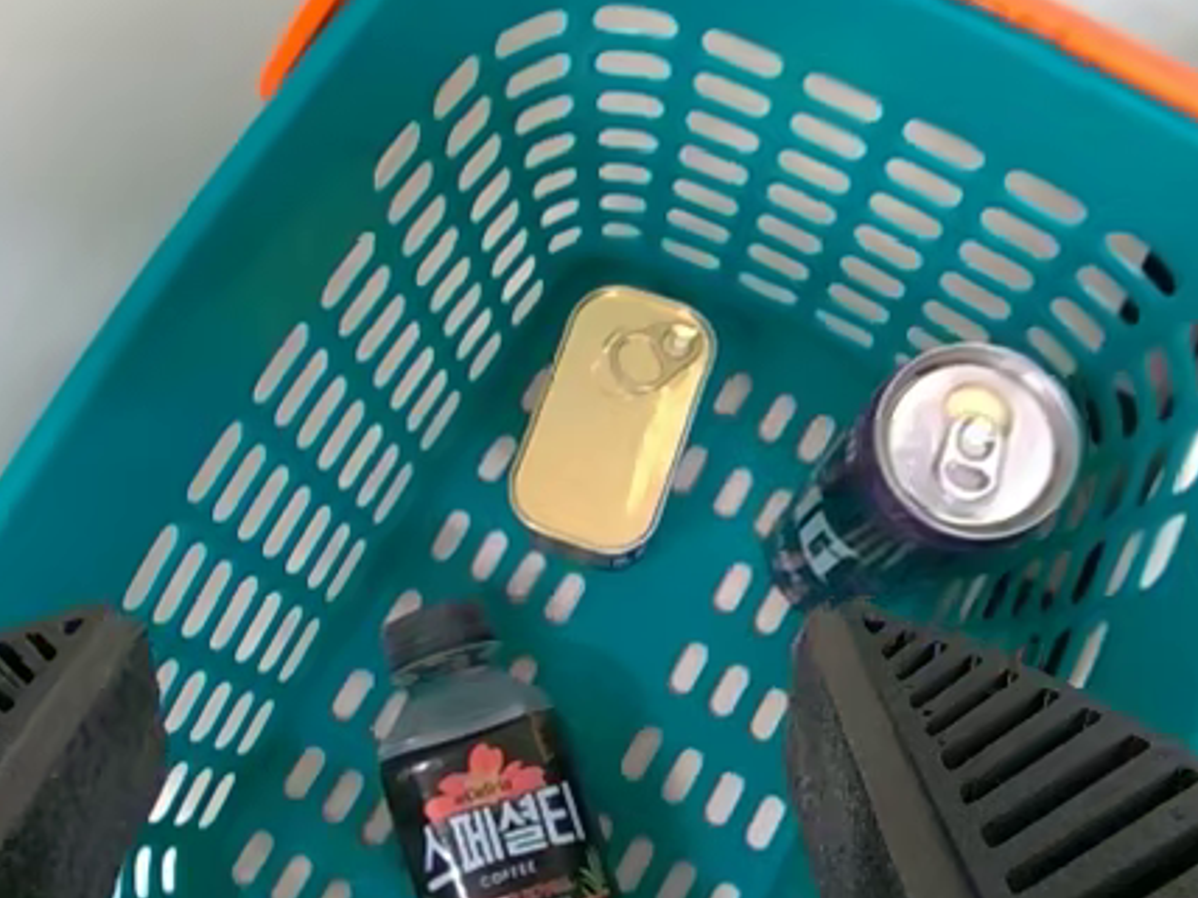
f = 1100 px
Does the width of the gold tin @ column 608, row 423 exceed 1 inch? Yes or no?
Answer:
Yes
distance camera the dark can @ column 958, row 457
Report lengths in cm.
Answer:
29.2 centimeters
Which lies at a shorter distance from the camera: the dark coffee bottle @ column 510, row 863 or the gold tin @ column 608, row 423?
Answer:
The dark coffee bottle
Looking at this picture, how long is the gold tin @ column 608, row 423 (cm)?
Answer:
10.3 centimeters
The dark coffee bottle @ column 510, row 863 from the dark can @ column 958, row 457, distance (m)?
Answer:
0.185 meters
